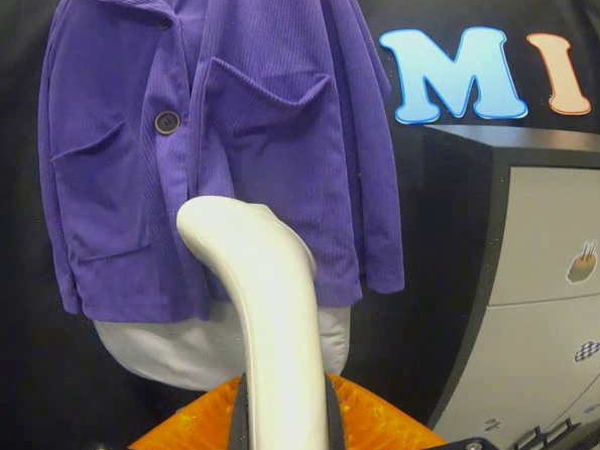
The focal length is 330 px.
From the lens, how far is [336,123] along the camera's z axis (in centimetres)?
25.2

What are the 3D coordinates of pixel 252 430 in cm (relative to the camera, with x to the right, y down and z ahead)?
(-1.5, 7.9, 9.0)

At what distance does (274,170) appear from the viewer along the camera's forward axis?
261 mm

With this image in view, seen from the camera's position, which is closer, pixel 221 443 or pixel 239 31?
pixel 221 443

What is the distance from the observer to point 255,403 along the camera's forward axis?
0.10 meters

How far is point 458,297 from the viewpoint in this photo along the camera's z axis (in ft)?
1.03

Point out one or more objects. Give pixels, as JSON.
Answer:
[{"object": "checkered sticker", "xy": [588, 351]}, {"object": "cabinet", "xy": [597, 203]}, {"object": "round sticker", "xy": [582, 263]}]

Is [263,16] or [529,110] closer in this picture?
[263,16]

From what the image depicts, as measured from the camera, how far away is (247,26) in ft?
0.78

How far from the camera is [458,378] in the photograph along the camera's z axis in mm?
312

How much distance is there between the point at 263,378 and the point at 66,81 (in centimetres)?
39.1

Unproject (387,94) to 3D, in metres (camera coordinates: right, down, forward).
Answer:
(0.091, -0.154, 0.309)

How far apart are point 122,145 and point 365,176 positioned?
0.748 ft

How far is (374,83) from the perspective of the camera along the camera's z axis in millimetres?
263

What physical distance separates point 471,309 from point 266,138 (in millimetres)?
249

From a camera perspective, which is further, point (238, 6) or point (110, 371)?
point (110, 371)

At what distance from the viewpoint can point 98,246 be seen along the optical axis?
307 millimetres

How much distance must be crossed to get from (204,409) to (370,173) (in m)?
0.24
